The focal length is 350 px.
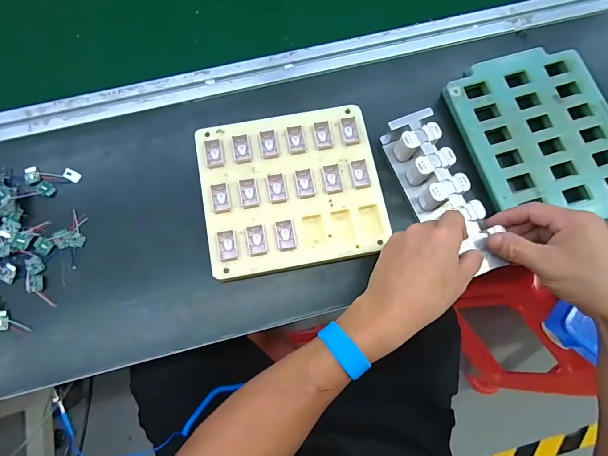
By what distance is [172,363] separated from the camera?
520 mm

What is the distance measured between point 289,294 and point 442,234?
176mm

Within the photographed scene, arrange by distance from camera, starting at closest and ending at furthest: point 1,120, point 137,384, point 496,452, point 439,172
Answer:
point 439,172, point 1,120, point 137,384, point 496,452

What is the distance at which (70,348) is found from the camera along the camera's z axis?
14.59 inches

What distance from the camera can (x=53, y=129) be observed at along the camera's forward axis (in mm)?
433

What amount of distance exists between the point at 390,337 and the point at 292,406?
10.0cm

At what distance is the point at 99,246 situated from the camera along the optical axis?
39.7cm

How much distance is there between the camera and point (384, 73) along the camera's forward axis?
473 mm

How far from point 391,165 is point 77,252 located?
0.381m

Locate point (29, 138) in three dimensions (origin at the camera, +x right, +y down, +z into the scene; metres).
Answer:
(-0.338, -0.110, 0.426)

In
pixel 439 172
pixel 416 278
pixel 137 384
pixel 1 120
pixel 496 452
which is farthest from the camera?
pixel 496 452

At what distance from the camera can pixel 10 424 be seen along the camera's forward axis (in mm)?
1204

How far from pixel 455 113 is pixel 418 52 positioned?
115 millimetres

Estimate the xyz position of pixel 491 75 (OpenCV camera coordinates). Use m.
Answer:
(0.234, -0.189, 0.443)

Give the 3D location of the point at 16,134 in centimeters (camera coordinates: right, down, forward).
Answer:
(-35.2, -11.4, 42.4)

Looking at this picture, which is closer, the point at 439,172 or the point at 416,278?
the point at 416,278

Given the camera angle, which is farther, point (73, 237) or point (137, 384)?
point (137, 384)

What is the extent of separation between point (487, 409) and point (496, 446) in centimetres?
10.3

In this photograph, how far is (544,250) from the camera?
1.051 ft

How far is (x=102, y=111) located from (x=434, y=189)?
412mm

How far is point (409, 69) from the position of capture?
1.578ft

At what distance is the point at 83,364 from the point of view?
36.6 centimetres

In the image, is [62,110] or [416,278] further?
[62,110]
